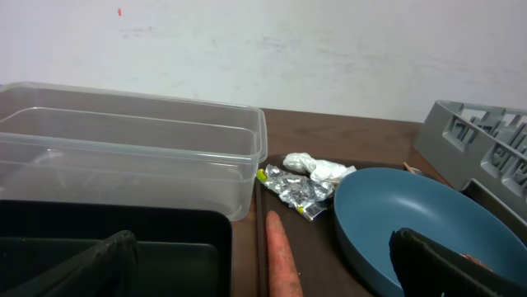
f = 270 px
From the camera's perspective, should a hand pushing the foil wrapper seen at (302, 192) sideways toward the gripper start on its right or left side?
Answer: right
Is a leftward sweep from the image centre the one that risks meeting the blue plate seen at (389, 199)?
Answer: no
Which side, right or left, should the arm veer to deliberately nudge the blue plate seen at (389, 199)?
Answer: right
